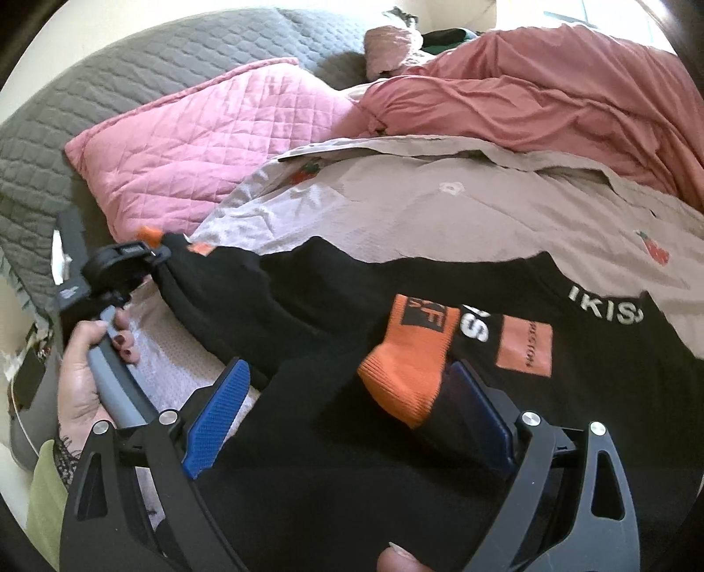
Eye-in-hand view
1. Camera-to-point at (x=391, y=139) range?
40.3 centimeters
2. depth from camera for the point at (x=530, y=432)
5.8 centimeters
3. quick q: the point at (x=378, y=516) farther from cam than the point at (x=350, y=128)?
no
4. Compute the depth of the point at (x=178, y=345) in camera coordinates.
23.4 centimeters
